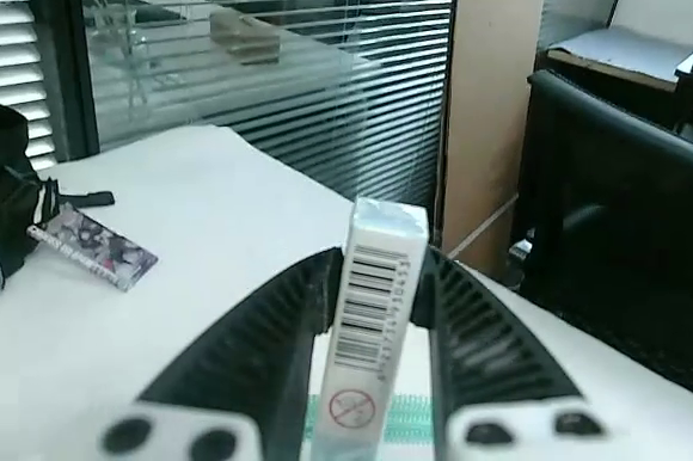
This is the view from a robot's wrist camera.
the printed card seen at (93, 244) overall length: 10 centimeters
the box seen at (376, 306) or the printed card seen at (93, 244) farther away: the printed card
